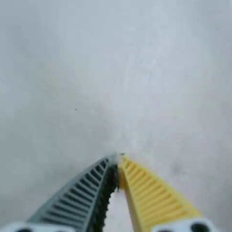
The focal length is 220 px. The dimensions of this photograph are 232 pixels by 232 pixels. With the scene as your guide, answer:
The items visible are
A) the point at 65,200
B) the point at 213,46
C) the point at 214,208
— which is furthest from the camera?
the point at 213,46

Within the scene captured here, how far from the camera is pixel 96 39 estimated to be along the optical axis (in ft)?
0.604

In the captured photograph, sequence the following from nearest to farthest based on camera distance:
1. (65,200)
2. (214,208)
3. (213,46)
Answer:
(65,200), (214,208), (213,46)

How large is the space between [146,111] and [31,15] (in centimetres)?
12.8

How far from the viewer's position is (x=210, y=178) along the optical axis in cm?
15.5

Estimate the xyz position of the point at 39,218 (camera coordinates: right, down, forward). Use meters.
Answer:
(-0.028, 0.038, 0.082)

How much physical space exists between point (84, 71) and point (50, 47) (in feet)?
0.117

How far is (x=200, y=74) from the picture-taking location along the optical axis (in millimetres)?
174

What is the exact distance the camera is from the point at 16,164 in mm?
163

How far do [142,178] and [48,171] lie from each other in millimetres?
81

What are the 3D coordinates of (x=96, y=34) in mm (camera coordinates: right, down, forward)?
(-16, -68, 185)

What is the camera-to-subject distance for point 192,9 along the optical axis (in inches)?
7.47

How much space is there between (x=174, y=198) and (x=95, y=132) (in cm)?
8.7

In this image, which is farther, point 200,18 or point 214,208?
point 200,18

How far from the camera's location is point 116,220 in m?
0.151

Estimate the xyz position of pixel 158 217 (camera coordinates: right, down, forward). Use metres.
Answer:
(0.016, 0.040, 0.084)

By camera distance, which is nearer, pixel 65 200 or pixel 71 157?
pixel 65 200

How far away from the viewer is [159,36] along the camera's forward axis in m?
0.183

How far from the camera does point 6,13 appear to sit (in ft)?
0.632

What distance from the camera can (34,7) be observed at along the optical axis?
0.193m

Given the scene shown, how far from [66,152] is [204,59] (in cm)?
13.2

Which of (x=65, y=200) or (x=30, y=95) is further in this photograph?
(x=30, y=95)

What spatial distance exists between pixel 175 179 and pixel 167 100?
60 mm
